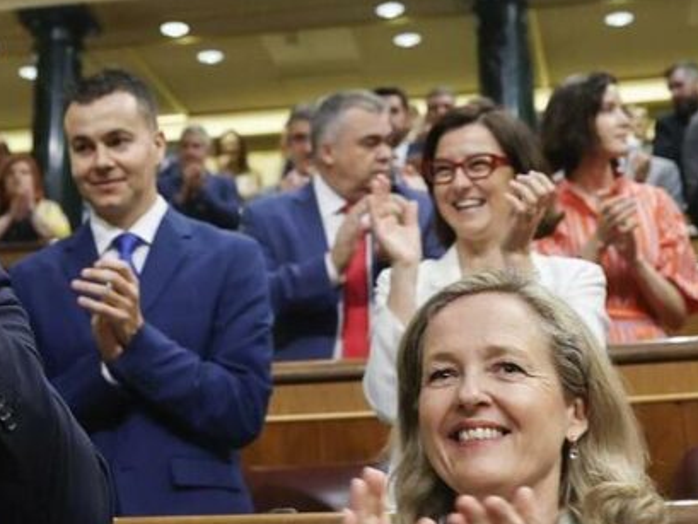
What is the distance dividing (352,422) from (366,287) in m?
0.33

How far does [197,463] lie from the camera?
1564mm

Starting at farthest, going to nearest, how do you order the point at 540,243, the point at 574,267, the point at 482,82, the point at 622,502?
the point at 482,82 → the point at 540,243 → the point at 574,267 → the point at 622,502

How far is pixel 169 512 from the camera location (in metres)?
1.54

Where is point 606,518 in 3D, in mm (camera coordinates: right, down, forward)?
(198, 197, 984)

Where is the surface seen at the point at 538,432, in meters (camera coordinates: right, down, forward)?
(0.15, 0.13, 1.00)

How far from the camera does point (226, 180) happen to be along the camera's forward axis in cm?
441

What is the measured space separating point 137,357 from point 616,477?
639 mm

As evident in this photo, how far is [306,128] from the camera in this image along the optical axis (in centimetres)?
366

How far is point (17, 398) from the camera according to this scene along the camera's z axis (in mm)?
754

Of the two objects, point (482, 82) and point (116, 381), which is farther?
point (482, 82)

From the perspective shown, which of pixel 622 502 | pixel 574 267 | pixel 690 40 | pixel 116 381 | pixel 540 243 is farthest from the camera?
pixel 690 40

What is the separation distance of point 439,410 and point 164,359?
0.54 metres

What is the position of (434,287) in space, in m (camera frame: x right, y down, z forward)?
(0.13, 0.04, 1.91)

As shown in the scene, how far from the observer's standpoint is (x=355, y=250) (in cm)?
241

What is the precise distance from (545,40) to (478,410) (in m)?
5.84

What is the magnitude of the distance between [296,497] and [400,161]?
1.76m

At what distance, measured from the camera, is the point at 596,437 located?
41.7 inches

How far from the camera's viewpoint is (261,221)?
8.55 feet

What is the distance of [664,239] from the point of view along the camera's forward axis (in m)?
2.20

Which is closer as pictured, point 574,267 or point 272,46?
point 574,267

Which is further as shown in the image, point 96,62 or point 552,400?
point 96,62

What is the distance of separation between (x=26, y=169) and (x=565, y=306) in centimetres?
370
